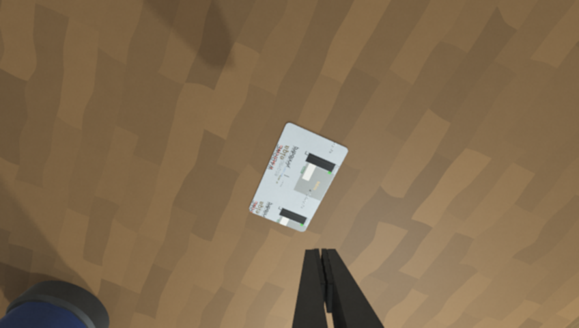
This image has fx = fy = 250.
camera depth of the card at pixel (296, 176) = 0.207 metres
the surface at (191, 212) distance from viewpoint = 0.221 metres
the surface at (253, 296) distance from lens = 0.252 metres
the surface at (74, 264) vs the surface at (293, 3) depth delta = 0.076 metres
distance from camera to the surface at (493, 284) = 0.241 metres
